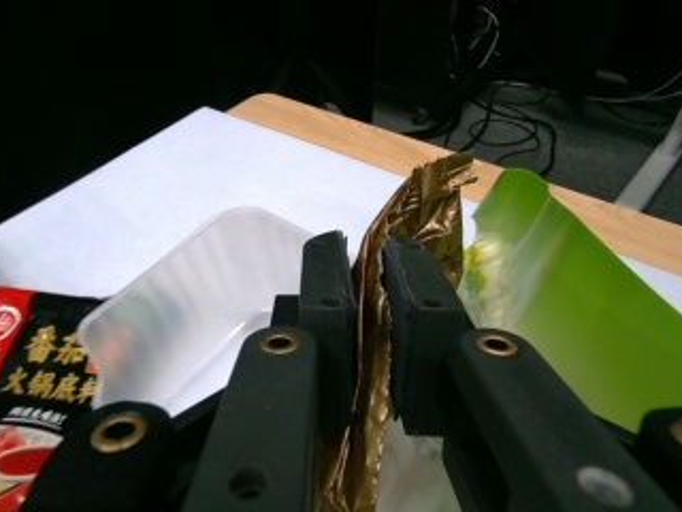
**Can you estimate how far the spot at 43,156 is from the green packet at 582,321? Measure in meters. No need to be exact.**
1.15

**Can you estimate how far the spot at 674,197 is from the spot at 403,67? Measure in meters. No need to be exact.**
0.94

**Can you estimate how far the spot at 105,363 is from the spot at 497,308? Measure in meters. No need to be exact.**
0.21

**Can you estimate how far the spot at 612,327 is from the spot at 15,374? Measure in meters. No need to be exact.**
0.35

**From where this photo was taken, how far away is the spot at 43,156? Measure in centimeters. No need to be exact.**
98

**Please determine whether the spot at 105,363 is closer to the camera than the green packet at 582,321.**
nope

